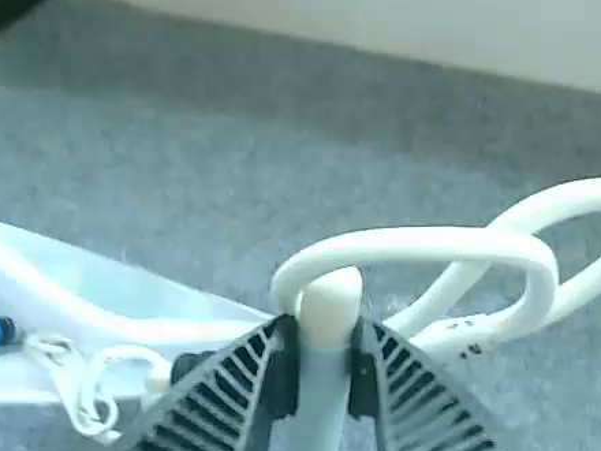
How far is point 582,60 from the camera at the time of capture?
0.430 metres

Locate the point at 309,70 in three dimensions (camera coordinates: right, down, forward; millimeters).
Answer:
(8, -132, 525)

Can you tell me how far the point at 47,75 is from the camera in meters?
0.597

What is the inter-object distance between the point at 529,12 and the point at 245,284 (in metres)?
0.279

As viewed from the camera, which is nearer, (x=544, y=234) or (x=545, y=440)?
(x=545, y=440)

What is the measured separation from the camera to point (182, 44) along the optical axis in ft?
1.944

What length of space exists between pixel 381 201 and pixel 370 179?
2.3cm

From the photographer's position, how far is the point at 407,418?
98 mm

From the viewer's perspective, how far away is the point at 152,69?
1.880 ft

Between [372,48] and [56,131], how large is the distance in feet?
0.897

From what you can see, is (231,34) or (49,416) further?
(231,34)

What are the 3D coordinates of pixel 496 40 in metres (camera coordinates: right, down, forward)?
(0.149, -0.142, 0.458)

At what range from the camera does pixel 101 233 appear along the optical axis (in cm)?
43.9

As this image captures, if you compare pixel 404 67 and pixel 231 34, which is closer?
pixel 404 67

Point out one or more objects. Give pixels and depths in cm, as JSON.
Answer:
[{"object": "stiff white pen", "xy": [332, 297], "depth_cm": 12.8}]

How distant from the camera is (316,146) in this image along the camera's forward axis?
0.457 metres

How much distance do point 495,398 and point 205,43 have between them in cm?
42.7

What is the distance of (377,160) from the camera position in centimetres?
43.3
